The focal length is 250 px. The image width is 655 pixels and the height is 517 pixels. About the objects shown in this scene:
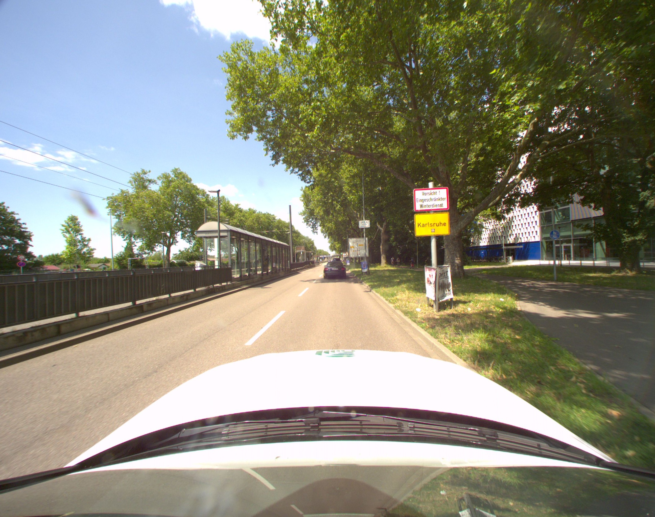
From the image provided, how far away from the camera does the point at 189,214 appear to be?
4349 cm

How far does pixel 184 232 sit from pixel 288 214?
1107 inches

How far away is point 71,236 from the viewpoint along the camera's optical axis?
3133 centimetres

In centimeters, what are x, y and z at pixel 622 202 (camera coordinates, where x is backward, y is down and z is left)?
(-1775, -393, -2100)

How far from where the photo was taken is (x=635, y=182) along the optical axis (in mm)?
20322

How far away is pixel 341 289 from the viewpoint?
13.2m

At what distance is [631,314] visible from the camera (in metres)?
6.10

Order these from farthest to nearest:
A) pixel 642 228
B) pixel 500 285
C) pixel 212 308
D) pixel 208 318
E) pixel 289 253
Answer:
1. pixel 289 253
2. pixel 642 228
3. pixel 500 285
4. pixel 212 308
5. pixel 208 318

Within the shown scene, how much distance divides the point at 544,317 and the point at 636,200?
69.2 ft

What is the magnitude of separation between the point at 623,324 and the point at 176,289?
11.9 metres

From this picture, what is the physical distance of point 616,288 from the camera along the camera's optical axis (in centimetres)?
1160

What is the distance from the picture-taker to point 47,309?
15.4 ft

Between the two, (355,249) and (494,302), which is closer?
(494,302)

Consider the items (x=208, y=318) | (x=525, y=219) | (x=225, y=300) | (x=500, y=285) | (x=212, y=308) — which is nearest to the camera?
(x=208, y=318)

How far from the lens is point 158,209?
37.8 m

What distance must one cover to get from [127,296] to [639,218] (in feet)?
89.6

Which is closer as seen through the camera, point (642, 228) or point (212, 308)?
point (212, 308)

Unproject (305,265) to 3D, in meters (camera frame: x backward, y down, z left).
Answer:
(-43.03, 1.55, 4.59)

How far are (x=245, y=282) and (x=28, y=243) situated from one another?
6677 centimetres

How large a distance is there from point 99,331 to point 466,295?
10.6 m

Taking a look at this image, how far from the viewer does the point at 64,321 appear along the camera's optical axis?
5.13m

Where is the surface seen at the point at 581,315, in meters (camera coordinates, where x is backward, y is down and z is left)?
(-6.05, 1.44, -6.16)

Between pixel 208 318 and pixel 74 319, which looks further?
pixel 208 318
